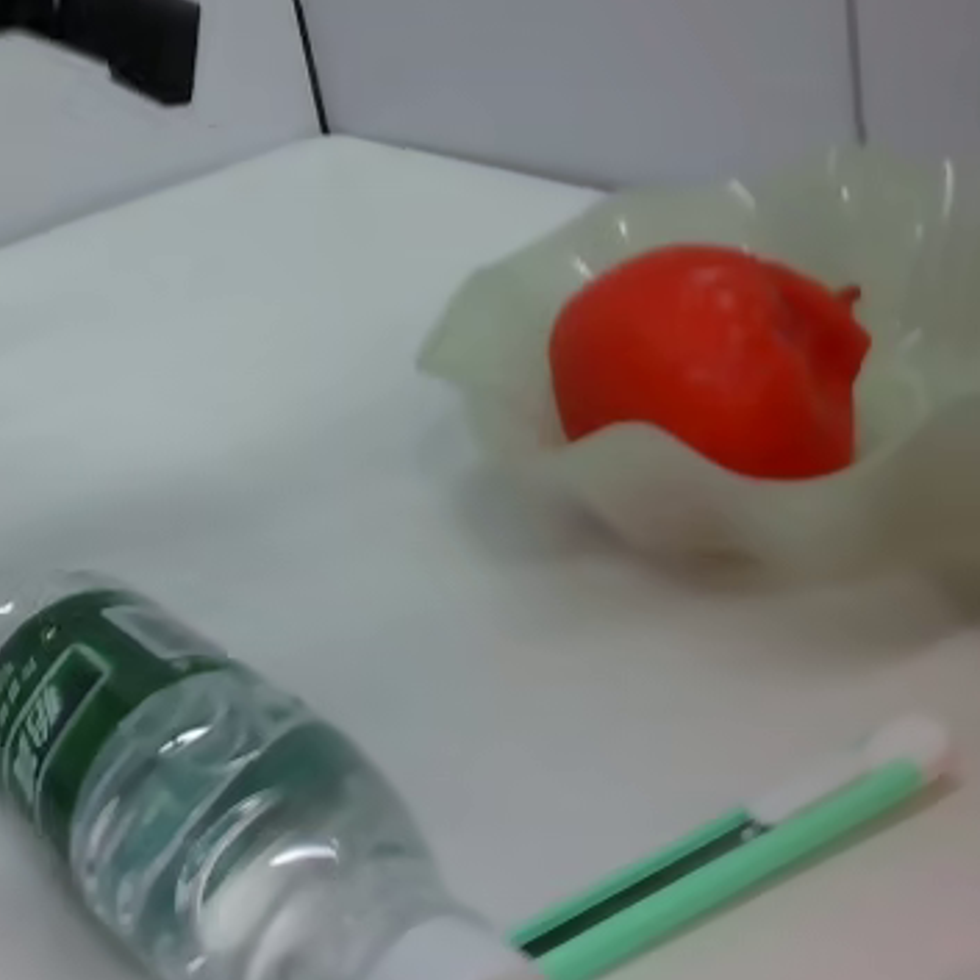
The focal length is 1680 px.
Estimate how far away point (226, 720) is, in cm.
33.0
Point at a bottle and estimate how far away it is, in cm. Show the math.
Position in the image: (223, 831)
Opposite edges: (142, 964), (356, 750)
Apparent size = √((356 - 142)² + (964 - 750)²) = 303 px
Physical size ≈ 5.8 cm
Depth = focal length · physical size / apparent size = 1680 · 5.8 / 303 = 32.2 cm
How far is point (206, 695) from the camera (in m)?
0.34
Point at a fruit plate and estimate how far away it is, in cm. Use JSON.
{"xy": [923, 234], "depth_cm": 53.0}
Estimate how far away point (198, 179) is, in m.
0.93
